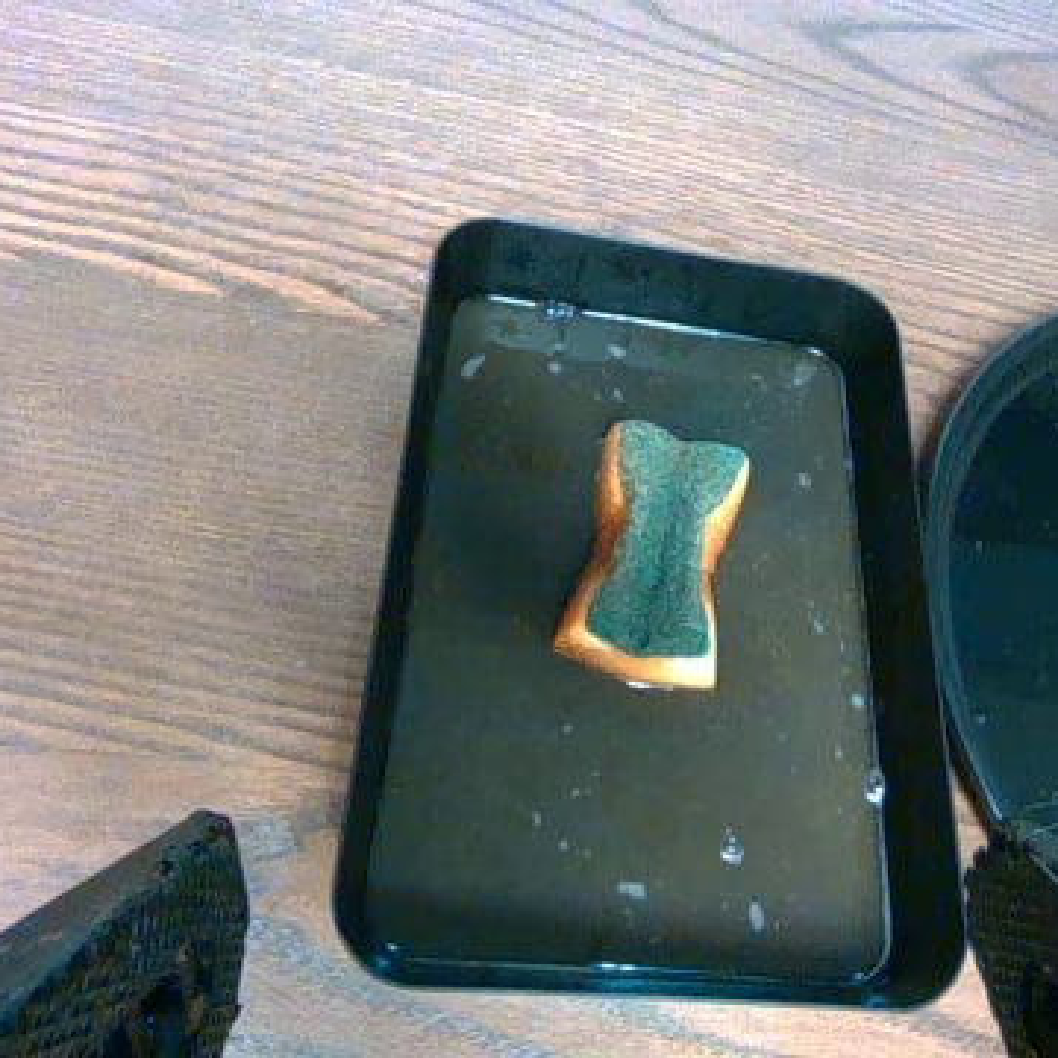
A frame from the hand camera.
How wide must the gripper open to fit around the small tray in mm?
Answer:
I'd put it at 193 mm.
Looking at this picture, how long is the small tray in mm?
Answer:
I make the small tray about 272 mm.
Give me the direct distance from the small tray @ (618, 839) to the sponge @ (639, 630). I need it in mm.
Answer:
Roughly 68 mm in a straight line.
